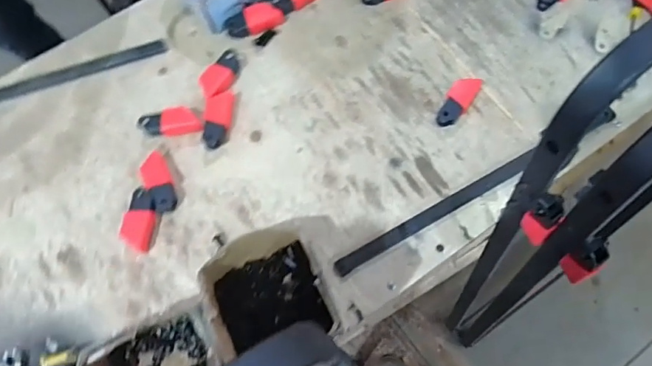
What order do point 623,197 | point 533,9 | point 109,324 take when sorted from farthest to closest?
point 533,9 > point 109,324 > point 623,197

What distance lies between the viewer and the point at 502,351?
4.501 feet

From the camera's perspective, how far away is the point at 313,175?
28.20 inches

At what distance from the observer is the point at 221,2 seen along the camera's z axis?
76.1 centimetres

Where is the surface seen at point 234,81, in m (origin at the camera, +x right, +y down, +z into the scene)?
(-0.141, -0.156, 0.767)

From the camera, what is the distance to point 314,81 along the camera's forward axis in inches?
30.58

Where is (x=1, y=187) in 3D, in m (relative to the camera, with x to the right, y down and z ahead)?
(-0.472, 0.008, 0.721)

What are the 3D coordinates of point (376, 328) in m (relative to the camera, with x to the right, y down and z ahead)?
(0.147, 0.426, 1.395)

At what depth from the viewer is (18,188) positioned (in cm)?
72.2

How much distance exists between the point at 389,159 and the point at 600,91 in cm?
34.0

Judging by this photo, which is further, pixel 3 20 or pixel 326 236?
pixel 3 20

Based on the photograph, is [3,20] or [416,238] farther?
[3,20]

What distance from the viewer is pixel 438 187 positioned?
0.700m

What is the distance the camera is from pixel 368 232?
678 mm

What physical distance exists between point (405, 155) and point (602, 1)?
48.3 centimetres

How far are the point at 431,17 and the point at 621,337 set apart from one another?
4.413ft

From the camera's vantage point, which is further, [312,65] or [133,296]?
[312,65]

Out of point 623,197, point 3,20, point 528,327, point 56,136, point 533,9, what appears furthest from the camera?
point 528,327

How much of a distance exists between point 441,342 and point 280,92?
96.3 centimetres

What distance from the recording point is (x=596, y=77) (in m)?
0.413

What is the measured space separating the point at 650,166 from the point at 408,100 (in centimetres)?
39.3

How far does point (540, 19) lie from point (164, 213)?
0.679 metres

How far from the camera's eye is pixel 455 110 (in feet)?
2.400
